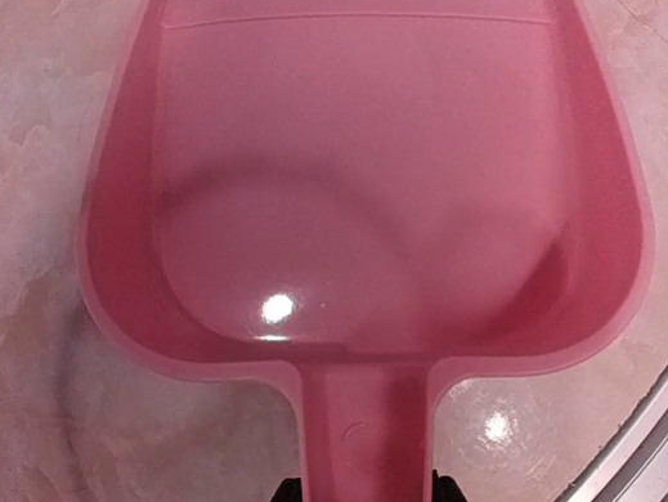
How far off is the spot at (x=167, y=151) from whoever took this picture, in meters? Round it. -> 0.13 m
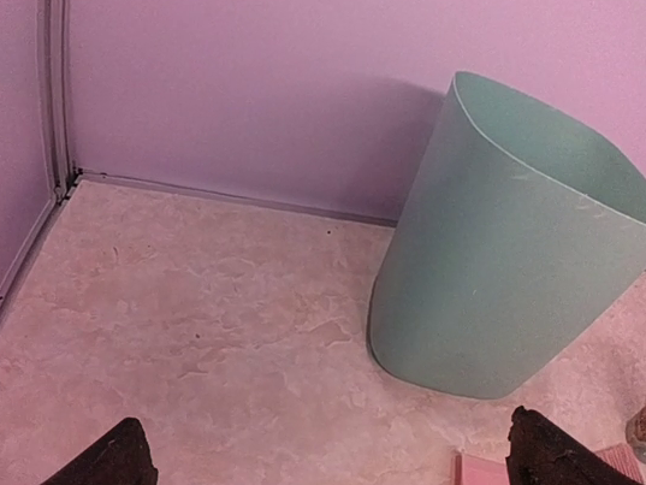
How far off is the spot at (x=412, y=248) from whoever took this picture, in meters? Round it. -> 0.36 m
